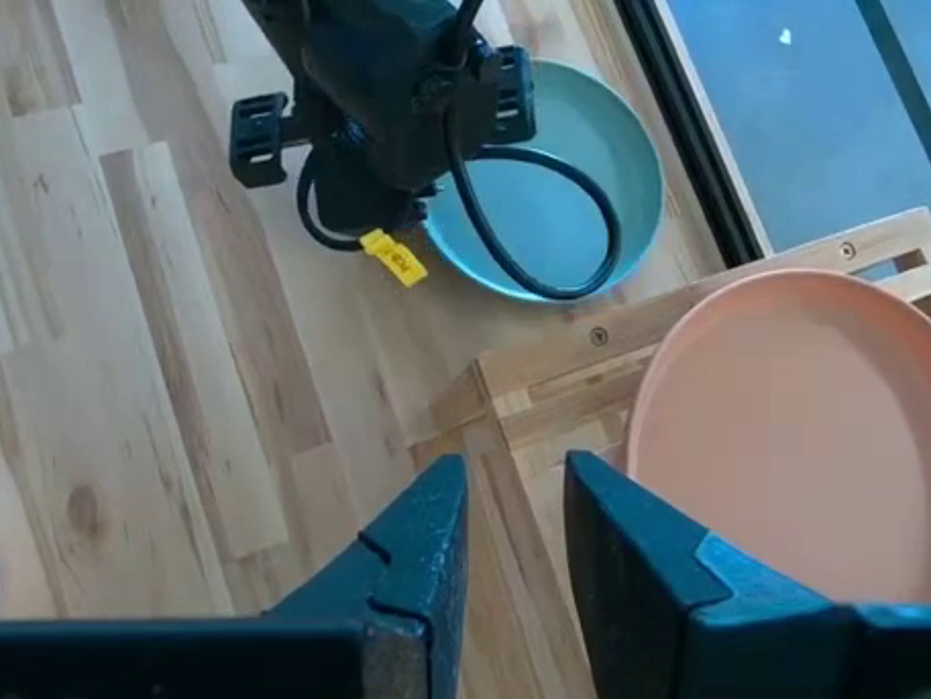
Relative to my fingers, the round tan plate at column 817, row 435 is on my right.
To be level with the round tan plate at column 817, row 435, the gripper must still advance 0.178 m.
